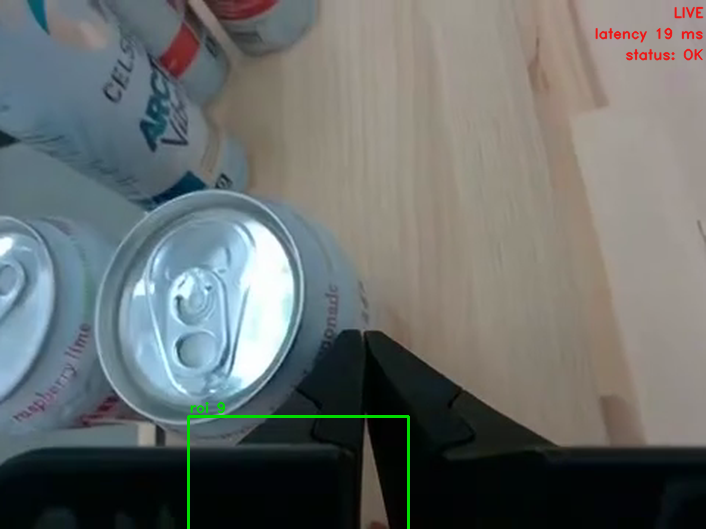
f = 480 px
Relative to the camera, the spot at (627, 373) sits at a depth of 9.1 in.
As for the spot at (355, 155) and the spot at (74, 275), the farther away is the spot at (355, 155).
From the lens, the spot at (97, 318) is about 4.4 in away.
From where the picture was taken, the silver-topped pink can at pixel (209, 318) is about 4.3 in away.
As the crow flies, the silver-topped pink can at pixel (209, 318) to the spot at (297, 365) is 0.9 in.
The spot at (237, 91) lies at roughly 10.8 in from the camera.
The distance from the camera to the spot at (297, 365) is 4.1 in.
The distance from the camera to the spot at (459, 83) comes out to 9.5 in.
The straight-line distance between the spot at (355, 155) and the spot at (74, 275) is 6.1 in.
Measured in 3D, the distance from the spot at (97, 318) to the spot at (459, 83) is 8.0 in.
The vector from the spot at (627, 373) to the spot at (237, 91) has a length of 9.9 in.
